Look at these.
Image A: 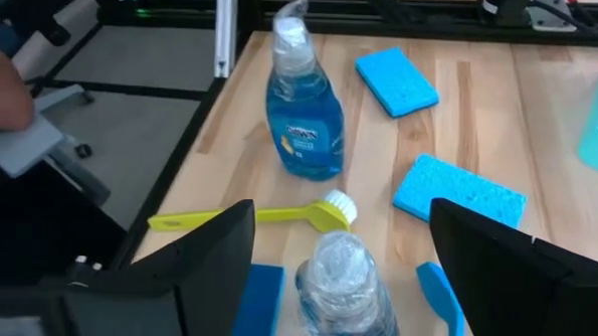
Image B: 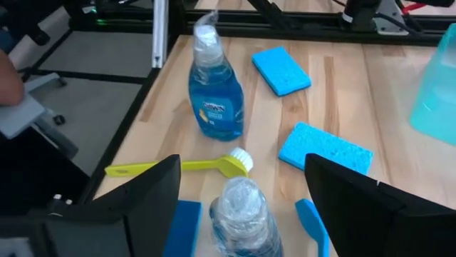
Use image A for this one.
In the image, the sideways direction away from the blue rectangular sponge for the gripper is left.
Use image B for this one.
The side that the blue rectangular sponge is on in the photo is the right.
